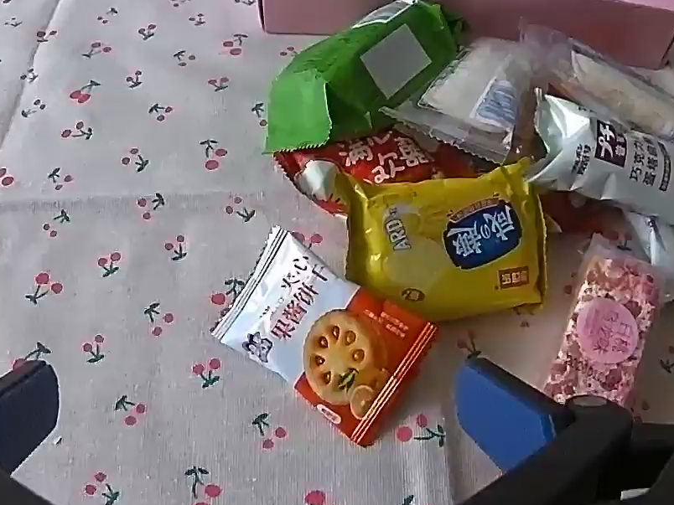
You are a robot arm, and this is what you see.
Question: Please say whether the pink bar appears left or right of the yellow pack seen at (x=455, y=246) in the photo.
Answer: right

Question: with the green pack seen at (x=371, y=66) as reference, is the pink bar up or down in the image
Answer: down

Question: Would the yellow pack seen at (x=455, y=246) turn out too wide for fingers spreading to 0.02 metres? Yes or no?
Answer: yes

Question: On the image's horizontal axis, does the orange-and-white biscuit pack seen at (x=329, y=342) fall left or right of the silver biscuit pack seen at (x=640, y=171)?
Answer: left

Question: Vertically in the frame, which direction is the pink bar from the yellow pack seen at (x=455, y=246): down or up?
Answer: down

